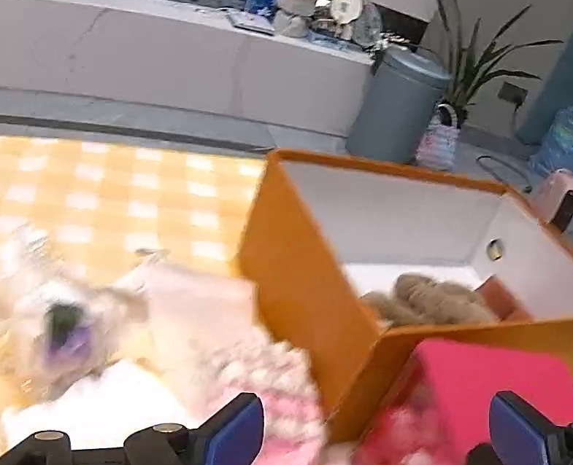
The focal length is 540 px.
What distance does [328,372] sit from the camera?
35.3 centimetres

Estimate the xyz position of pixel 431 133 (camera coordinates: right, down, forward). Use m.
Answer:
(0.531, -0.376, 1.970)

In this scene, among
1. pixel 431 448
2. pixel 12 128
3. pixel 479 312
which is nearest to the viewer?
pixel 431 448

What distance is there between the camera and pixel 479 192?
1.850 feet

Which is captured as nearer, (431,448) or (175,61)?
(431,448)

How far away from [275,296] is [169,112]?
1.454 m

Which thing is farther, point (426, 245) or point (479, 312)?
point (426, 245)

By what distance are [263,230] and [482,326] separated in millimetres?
202

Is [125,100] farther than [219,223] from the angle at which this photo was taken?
Yes

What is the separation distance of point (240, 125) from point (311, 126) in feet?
0.890

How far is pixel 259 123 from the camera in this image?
75.28 inches

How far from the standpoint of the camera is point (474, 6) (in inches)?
81.88

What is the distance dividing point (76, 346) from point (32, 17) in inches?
59.42

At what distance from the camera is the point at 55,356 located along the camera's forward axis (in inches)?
12.00

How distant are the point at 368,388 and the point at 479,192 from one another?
1.037 feet

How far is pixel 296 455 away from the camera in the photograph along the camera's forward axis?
32.4 cm

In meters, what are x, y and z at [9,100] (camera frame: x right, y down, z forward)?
(-0.886, -0.423, 1.533)

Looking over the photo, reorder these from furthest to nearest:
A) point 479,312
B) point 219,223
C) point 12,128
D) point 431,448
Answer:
point 12,128, point 219,223, point 479,312, point 431,448

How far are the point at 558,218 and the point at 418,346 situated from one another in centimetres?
178.3

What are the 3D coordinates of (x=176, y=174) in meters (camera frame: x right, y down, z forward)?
(-0.125, -0.066, 0.604)

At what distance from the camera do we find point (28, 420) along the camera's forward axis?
0.281m

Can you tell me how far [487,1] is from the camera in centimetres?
207.8

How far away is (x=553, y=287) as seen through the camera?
0.515m
